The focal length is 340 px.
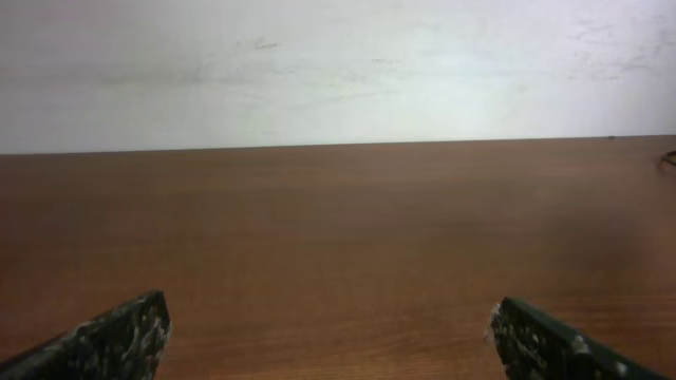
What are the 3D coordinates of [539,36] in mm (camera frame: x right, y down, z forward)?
(338, -260, 572)

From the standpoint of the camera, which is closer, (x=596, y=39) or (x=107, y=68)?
(x=107, y=68)

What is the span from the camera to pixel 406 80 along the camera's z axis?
0.59 m

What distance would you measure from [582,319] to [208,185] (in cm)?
47.1

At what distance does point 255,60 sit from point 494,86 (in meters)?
0.42

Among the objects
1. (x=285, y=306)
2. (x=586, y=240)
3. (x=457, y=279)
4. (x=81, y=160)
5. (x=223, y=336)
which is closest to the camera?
(x=223, y=336)

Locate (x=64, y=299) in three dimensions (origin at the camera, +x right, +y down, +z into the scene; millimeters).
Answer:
(-256, 102, 317)

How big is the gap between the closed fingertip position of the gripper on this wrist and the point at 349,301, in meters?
0.23

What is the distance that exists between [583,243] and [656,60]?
1.531 feet

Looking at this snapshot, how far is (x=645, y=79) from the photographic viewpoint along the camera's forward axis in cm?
62.7

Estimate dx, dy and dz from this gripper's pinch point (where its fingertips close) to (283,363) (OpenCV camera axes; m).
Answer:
(-0.042, 0.100, 0.169)

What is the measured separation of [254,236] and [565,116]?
621 millimetres

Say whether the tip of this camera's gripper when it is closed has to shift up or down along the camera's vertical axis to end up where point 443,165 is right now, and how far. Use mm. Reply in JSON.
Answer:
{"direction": "up", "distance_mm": 75}

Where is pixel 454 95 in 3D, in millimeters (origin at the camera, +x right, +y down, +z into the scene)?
(207, -170, 611)

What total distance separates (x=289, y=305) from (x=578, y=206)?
40.6 cm

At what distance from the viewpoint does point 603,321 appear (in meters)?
0.30

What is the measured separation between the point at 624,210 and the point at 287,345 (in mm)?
466

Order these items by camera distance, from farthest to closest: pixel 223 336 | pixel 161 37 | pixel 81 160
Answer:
1. pixel 81 160
2. pixel 161 37
3. pixel 223 336

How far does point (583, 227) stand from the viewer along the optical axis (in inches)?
16.44

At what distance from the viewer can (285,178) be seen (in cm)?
52.1

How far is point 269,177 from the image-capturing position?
20.63 inches

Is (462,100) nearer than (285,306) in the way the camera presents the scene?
No

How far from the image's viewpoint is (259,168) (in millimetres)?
552

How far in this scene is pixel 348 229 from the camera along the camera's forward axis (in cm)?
41.3

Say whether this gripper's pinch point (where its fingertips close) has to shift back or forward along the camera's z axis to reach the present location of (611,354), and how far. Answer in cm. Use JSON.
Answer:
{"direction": "back", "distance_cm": 3.1}

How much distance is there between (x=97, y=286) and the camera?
33.0 centimetres

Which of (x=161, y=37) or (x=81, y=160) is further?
(x=81, y=160)
